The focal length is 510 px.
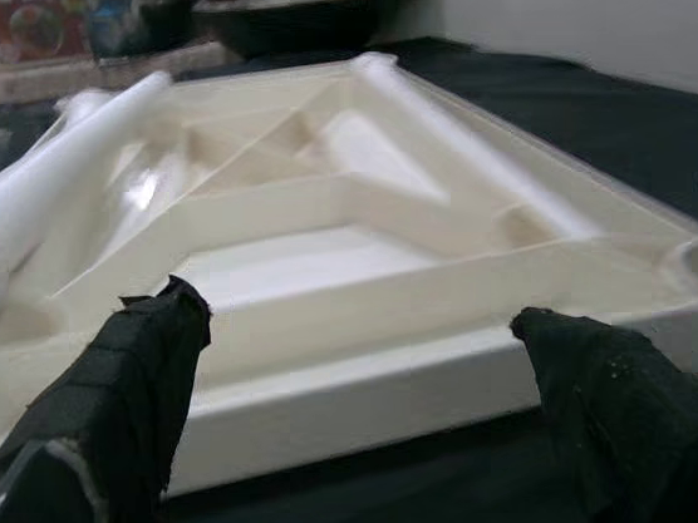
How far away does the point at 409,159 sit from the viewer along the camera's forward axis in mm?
360

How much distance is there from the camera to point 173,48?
1.00 m

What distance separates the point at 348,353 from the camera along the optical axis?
0.20 meters

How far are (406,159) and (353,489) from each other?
0.815 ft

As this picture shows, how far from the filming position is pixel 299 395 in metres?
0.17

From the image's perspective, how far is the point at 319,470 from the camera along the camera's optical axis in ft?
0.56

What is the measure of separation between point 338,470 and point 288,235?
161mm

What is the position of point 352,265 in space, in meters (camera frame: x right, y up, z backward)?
(0.002, -0.002, -0.270)

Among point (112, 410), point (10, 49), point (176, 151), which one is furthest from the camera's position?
point (10, 49)

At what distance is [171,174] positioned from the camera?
367 mm

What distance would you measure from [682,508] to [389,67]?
0.45 meters

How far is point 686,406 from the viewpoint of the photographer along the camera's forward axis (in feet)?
0.21

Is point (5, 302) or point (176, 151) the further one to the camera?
point (176, 151)

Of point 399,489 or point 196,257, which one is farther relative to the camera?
point 196,257

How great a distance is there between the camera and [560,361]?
0.297ft

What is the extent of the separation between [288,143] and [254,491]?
0.28m

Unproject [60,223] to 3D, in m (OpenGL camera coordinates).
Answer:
(-0.145, 0.019, -0.253)

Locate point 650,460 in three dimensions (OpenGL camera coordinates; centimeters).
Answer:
(3.8, -2.5, -6.7)

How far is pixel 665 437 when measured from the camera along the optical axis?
6.5cm

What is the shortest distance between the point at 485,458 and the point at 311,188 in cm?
18.3

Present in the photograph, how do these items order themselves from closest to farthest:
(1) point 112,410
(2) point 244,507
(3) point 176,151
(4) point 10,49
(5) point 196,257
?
(1) point 112,410 < (2) point 244,507 < (5) point 196,257 < (3) point 176,151 < (4) point 10,49
